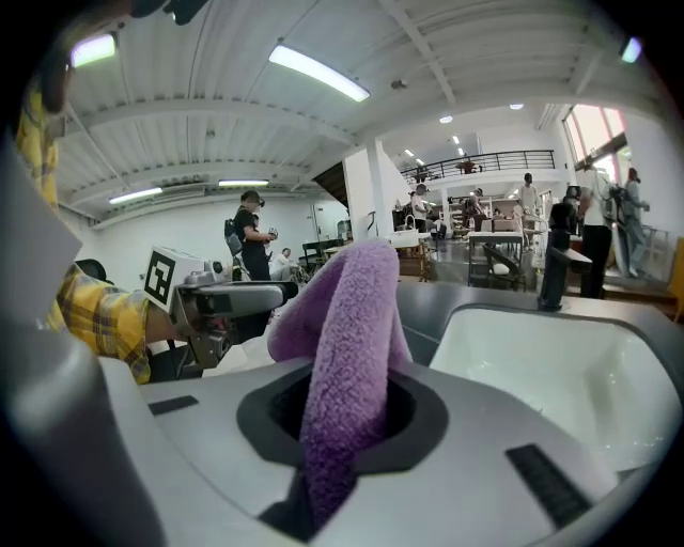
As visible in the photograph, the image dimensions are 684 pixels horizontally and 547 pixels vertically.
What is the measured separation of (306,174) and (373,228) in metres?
2.35

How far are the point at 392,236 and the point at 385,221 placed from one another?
72.3cm

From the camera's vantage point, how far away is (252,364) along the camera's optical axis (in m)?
1.18

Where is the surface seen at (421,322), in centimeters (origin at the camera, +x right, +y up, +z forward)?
(14.0, -9.0, 27.6)

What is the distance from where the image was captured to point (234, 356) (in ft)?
3.81

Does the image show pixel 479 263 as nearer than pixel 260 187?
Yes

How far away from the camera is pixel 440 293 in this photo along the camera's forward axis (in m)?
0.37

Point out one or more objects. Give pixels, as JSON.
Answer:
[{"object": "purple cloth", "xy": [347, 343]}]

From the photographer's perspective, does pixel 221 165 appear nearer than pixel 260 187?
Yes

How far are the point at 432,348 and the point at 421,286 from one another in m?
0.26

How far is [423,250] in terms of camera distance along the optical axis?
2.11 m

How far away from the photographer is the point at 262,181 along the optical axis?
333.0cm

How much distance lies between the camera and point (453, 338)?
222 millimetres

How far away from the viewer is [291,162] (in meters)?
3.41

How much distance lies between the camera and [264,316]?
0.617 ft

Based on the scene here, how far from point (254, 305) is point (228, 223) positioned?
6.887 ft

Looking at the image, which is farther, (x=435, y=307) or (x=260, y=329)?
(x=435, y=307)

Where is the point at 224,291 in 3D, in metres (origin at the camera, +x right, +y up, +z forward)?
(-0.125, -0.018, 0.145)
